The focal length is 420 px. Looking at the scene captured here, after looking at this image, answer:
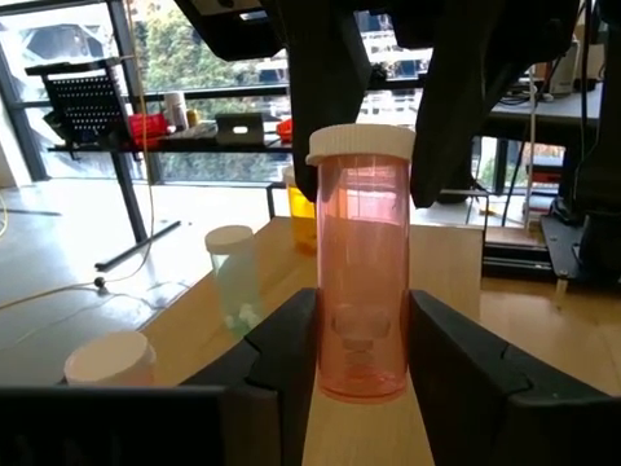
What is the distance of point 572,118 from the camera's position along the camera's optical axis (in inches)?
31.03

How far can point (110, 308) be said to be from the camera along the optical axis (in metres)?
2.270

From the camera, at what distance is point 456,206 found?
303.7 centimetres

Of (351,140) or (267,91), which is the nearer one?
(351,140)

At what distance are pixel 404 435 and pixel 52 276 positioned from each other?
3.000 meters

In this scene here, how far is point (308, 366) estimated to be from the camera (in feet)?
0.277

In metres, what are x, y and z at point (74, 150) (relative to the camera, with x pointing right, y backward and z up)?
(-1.308, -2.361, 0.455)

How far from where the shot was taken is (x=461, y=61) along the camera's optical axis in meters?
0.109

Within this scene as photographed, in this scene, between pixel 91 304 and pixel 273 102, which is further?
pixel 273 102

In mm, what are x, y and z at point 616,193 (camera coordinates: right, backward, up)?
(350, -462, 45)

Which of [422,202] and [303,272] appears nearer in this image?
[422,202]

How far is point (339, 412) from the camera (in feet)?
0.641

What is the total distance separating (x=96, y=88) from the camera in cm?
217.1

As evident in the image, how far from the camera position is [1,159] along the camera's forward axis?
4.129 m

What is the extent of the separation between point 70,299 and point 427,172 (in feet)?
8.845

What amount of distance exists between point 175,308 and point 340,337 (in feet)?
0.691

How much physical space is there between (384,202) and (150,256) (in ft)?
9.710

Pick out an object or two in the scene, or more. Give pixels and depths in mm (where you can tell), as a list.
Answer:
- glossy see-through pink plastic bottle (360, 259)
- shelf (452, 259): 311 mm
